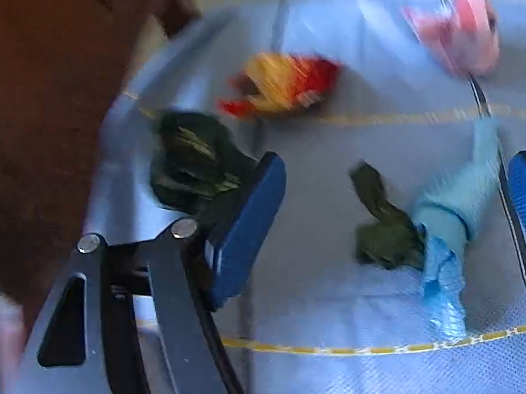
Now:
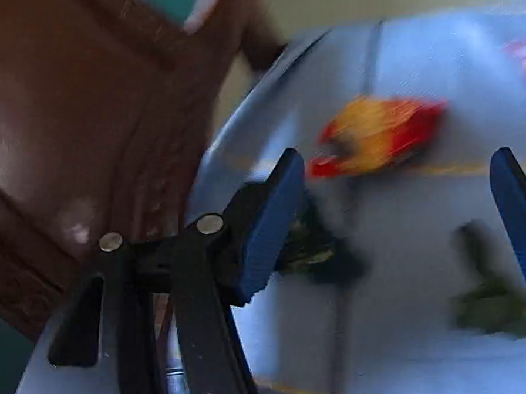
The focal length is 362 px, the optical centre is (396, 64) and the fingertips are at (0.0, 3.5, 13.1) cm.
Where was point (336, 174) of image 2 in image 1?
[242, 113]
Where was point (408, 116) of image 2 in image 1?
[310, 71]
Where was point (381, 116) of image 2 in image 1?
[286, 66]
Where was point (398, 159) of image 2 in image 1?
[299, 105]
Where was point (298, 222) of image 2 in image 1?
[209, 152]
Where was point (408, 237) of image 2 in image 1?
[309, 176]
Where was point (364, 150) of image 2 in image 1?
[270, 92]
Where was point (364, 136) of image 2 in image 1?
[270, 82]
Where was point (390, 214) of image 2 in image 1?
[291, 152]
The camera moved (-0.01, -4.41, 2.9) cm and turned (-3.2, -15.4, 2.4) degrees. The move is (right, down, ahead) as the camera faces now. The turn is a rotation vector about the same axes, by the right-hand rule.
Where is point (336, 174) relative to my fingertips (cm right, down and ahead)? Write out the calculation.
In image 1: (242, 113)
Lens distortion: noticeable, but triangulation still works here
Corrected for the turn = (242, 113) rotated by (3.2, 15.4, -2.4) degrees = (350, 94)
Shift in y = 94 - 174 = -80 px
Pixels from centre = 94 - 64 = 30 px
Depth = (focal length * move down - pixels from centre * move ahead) / shift = (362 * (-4.41) - 30 * 2.9) / (-80) = (-1596.42 - 87) / (-80) = -1683.42 / (-80) = 21.0 cm
Right of the camera ~ -3.6 cm
Down from the camera ~ 6.7 cm
Offset = (right, down, depth) - fingertips = (-3.6, 6.7, 21.0) - (0.0, 3.5, 13.1) = (-3.6, 3.2, 7.9) cm
Between the fingers? no
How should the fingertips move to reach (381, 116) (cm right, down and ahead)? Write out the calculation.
In image 1: (286, 66)
Lens distortion: small
Corrected for the turn = (286, 66) rotated by (3.2, 15.4, -2.4) degrees = (386, 48)
Shift in y = 48 - 116 = -68 px
Pixels from centre = 48 - 64 = -16 px
Depth = (focal length * move down - pixels from centre * move ahead) / shift = (362 * (-4.41) - (-16) * 2.9) / (-68) = (-1596.42 - (-46.4)) / (-68) = -1550.02 / (-68) = 22.8 cm
Right of the camera = (x - centre x) * depth / focal length = (381 - 396) * 22.8 / 362 = -0.9 cm
Down from the camera = (y - centre y) * depth / focal length = (116 - 64) * 22.8 / 362 = 3.3 cm
Offset = (right, down, depth) - fingertips = (-0.9, 3.3, 22.8) - (0.0, 3.5, 13.1) = (-0.9, -0.2, 9.7) cm
Between the fingers? no
